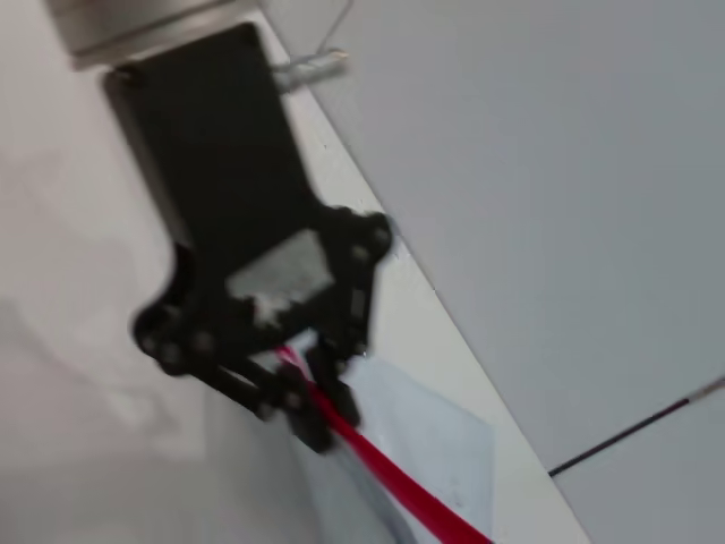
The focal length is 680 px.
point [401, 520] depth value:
14.5 in.
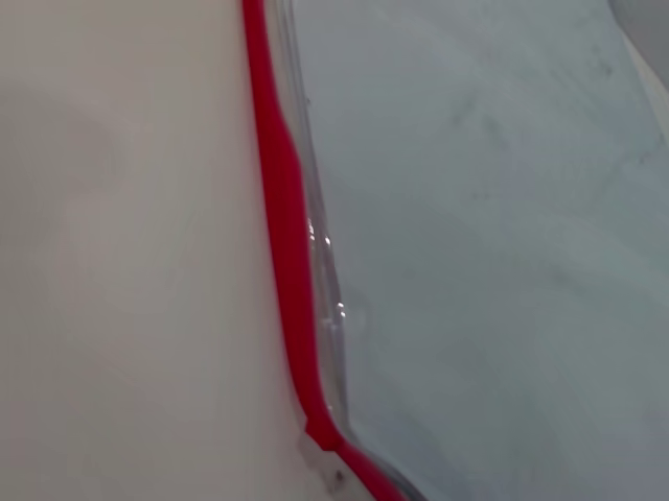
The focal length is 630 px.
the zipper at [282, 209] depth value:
9.0 in.
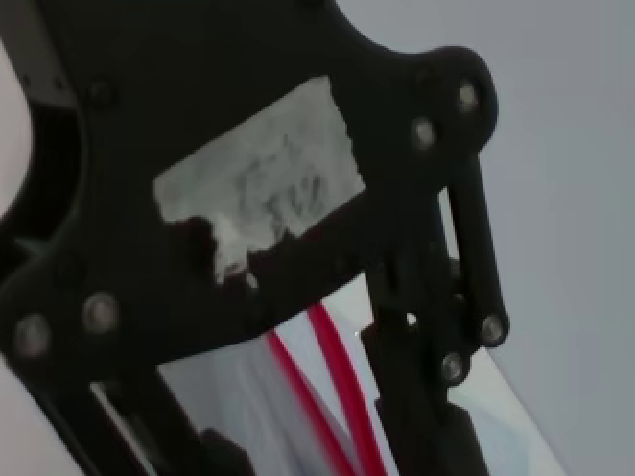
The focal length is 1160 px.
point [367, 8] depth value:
20.2 in.
